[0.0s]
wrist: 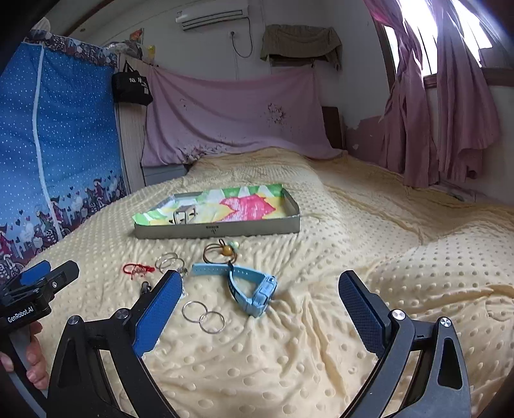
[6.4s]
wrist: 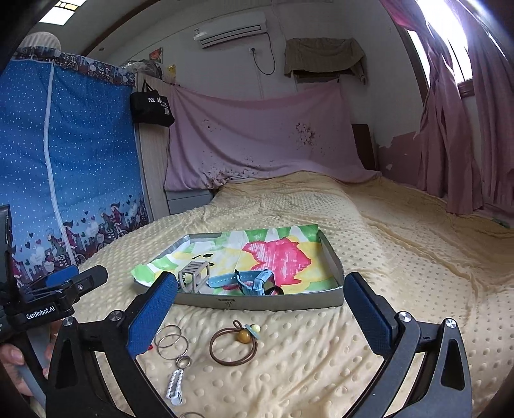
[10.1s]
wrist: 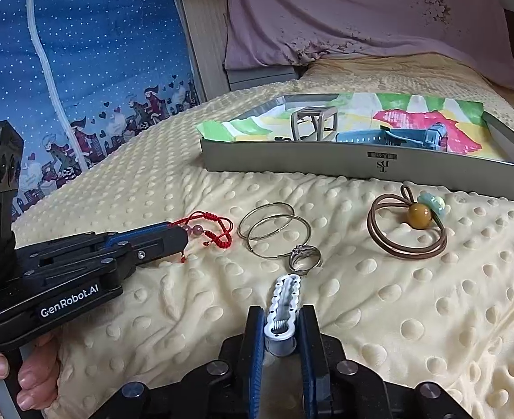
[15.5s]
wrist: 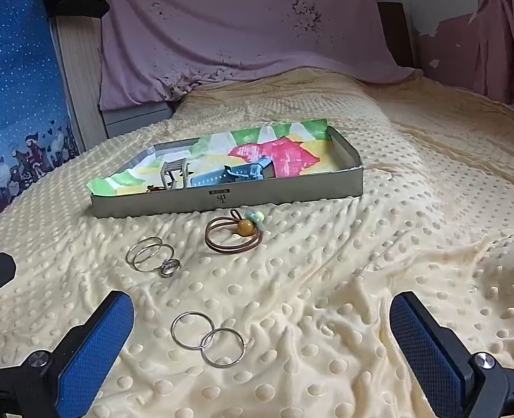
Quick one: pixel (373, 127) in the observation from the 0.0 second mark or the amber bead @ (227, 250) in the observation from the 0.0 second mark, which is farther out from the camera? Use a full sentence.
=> From the camera's viewpoint, the farther of the amber bead @ (227, 250) in the observation from the 0.0 second mark and pixel (373, 127) in the observation from the 0.0 second mark is pixel (373, 127) in the observation from the 0.0 second mark.
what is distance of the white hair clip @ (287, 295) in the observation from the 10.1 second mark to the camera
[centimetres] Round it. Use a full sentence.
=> The white hair clip @ (287, 295) in the observation from the 10.1 second mark lies at roughly 13cm from the camera.
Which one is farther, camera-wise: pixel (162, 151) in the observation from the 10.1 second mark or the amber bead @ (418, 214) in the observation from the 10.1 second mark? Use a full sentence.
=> For pixel (162, 151) in the observation from the 10.1 second mark versus the amber bead @ (418, 214) in the observation from the 10.1 second mark, the deeper object is pixel (162, 151) in the observation from the 10.1 second mark.
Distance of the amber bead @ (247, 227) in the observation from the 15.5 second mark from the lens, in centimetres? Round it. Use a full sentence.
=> In camera coordinates, the amber bead @ (247, 227) in the observation from the 15.5 second mark has a depth of 30cm.
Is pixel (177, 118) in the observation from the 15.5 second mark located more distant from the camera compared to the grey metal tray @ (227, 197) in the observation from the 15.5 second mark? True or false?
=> True.
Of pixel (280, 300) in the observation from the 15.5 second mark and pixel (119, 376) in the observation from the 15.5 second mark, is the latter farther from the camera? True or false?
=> False.
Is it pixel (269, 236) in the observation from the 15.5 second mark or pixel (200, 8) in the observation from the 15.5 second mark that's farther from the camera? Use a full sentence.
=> Of pixel (269, 236) in the observation from the 15.5 second mark and pixel (200, 8) in the observation from the 15.5 second mark, the one sitting further away is pixel (200, 8) in the observation from the 15.5 second mark.
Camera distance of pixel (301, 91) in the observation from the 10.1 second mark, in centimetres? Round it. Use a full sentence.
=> The camera is separated from pixel (301, 91) in the observation from the 10.1 second mark by 61cm.
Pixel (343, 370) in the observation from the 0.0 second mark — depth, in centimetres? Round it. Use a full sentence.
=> Pixel (343, 370) in the observation from the 0.0 second mark is at a depth of 13cm.
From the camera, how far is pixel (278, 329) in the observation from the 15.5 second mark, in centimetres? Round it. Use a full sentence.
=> Pixel (278, 329) in the observation from the 15.5 second mark is at a depth of 20cm.
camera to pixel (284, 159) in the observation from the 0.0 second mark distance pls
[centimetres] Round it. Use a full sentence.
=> The photo places pixel (284, 159) in the observation from the 0.0 second mark at a depth of 128cm.
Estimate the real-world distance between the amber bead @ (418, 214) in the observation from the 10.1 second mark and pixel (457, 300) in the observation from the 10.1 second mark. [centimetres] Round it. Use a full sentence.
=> The Euclidean distance from the amber bead @ (418, 214) in the observation from the 10.1 second mark to pixel (457, 300) in the observation from the 10.1 second mark measures 7cm.
